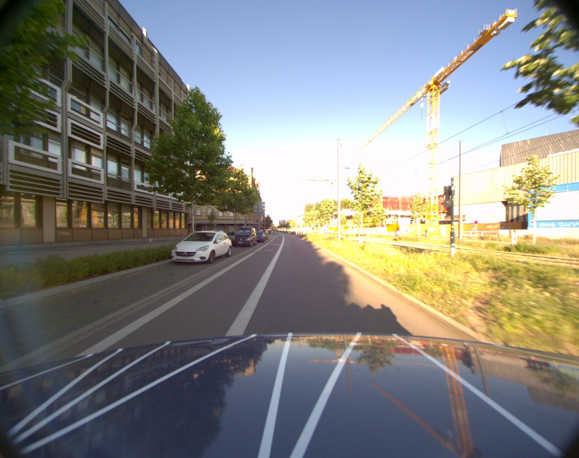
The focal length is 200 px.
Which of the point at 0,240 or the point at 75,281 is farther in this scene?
the point at 0,240

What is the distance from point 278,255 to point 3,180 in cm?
1410

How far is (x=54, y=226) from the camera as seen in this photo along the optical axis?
12.7 metres

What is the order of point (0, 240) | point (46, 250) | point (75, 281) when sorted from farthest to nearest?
point (46, 250) > point (0, 240) > point (75, 281)

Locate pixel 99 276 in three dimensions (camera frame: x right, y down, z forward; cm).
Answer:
(-631, 150, 673)

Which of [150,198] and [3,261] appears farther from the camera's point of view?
[150,198]

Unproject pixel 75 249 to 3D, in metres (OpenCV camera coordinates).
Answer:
(-14.81, 1.23, 14.01)

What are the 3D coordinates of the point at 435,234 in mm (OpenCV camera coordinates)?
(33354, 655, 46647)

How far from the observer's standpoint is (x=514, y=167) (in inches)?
1947

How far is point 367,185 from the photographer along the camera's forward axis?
12.9m

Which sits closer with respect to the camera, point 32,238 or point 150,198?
point 32,238

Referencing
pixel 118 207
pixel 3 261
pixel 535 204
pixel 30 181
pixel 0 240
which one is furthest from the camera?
pixel 118 207

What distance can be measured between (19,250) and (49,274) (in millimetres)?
10545

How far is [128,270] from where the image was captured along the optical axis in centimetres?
761

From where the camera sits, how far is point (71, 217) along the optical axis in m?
13.7

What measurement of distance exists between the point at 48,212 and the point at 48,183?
81.9 inches

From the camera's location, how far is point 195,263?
847 centimetres

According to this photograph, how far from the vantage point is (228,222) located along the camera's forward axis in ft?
176

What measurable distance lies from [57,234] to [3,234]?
2.33 meters

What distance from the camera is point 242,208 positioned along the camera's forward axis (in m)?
22.9

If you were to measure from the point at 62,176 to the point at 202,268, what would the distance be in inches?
461

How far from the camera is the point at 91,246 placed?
15004mm

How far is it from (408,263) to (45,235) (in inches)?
800
